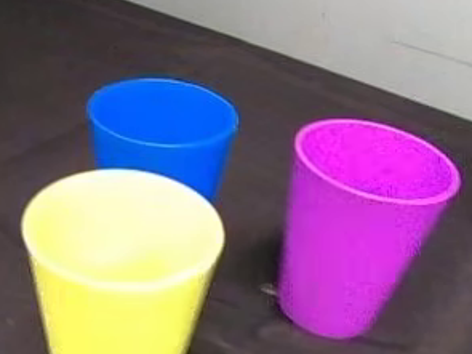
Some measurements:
Edge to edge, the purple cup spans 5 centimeters.
